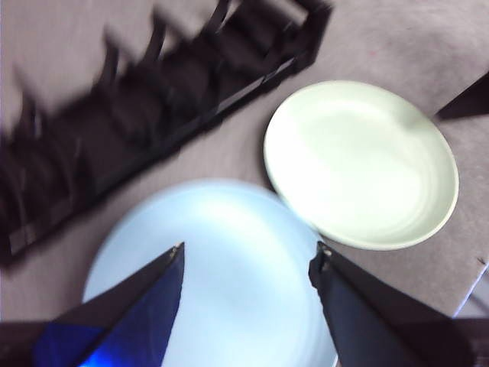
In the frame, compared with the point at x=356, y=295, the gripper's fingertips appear higher.
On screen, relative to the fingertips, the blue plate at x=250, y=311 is lower.
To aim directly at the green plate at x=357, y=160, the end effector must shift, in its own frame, down.
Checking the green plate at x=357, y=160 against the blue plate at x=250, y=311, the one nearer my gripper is the blue plate.
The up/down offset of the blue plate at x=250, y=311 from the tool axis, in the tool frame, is 5.1 inches down.
